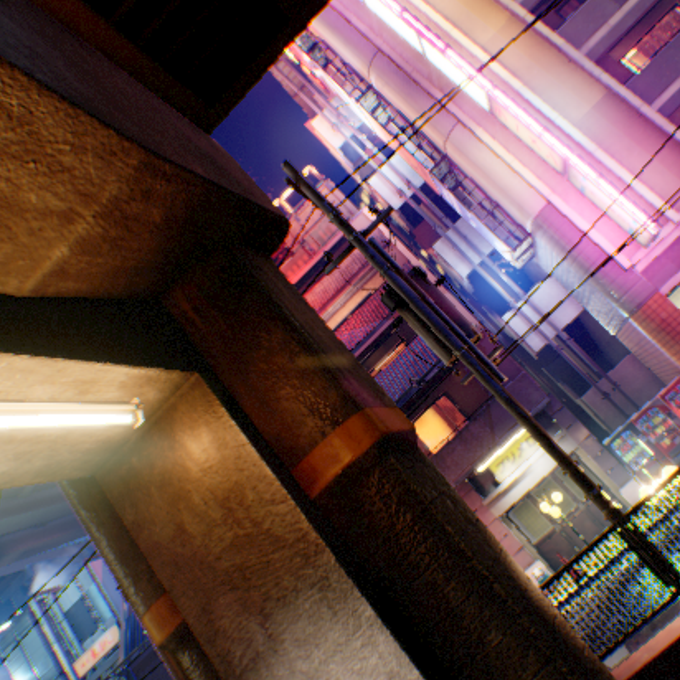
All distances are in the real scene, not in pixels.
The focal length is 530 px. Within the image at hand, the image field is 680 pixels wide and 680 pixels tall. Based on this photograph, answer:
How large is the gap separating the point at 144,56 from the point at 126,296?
2.55 m

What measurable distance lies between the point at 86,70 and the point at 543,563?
16923 millimetres

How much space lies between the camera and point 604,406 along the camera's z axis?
19956 mm

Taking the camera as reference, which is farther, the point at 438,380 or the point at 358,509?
the point at 438,380

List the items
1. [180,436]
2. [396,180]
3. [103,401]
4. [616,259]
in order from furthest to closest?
[396,180] > [616,259] > [180,436] > [103,401]

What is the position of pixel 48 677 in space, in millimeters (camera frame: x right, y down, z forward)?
(-12360, 14622, 24633)

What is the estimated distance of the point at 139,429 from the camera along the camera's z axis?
5479mm

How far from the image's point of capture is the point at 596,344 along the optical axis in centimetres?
2513

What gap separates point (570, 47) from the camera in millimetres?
17048

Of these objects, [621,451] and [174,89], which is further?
[621,451]

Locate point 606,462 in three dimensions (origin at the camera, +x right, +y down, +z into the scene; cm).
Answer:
(831, 382, 1540)

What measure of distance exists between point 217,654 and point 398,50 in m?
20.7

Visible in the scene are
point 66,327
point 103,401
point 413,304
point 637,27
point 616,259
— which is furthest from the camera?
point 637,27

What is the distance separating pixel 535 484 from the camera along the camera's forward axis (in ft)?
53.2

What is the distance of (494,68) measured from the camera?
18029 millimetres

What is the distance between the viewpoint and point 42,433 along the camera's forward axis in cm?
453

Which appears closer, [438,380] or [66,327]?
[66,327]

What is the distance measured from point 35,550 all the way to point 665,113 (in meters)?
52.5

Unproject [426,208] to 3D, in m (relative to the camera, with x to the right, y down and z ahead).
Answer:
(4.59, -6.74, 26.85)

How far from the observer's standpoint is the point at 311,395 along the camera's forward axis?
522 centimetres

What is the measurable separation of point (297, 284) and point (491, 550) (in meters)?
22.4

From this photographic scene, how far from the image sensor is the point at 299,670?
4.55 meters

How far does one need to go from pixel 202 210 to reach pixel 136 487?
2.74 m
